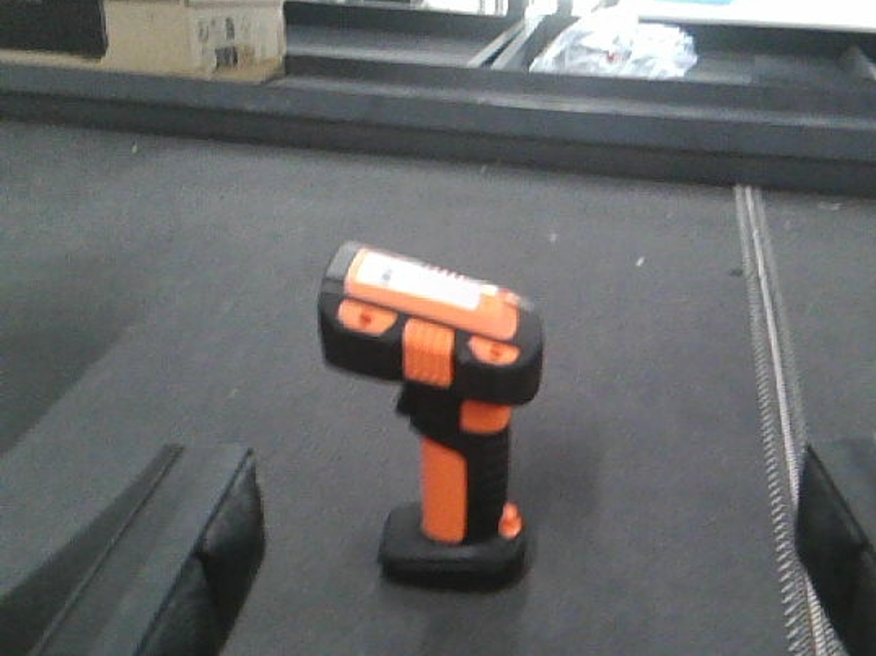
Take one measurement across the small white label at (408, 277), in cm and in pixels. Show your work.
True size ≈ 5.7 cm
Opposite edges: (359, 265), (480, 295)
Size in the image = sqrt((480 - 359)^2 + (295 - 265)^2) = 125 px
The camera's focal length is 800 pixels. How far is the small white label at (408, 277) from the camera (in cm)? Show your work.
Distance from the camera = focal length * true size / size in the image = 800 * 5.7 / 125 = 36.5 cm
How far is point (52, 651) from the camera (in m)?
0.073
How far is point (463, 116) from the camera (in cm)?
95.3
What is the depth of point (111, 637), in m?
0.077
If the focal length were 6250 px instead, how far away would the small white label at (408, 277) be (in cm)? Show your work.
Distance from the camera = focal length * true size / size in the image = 6250 * 5.7 / 125 = 285.0 cm
